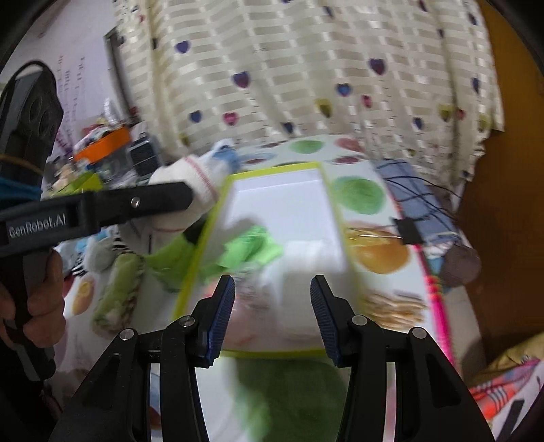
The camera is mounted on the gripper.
Judge whether the green rolled cloth at (x=119, y=292) lies more than 100 mm away from the camera. Write 1 for yes and 0 for no.
1
Which one is deeper in the image, the bandage roll at (x=190, y=177) or the point at (x=399, y=98)?
My answer is the point at (x=399, y=98).
Could you estimate how much farther the point at (x=188, y=103) is from the camera than the point at (x=234, y=249)?
The point at (x=188, y=103) sits 386 mm further back.
How far off is the bandage roll at (x=190, y=177) from the green rolled cloth at (x=119, y=292)?
Roughly 184 mm in a straight line.
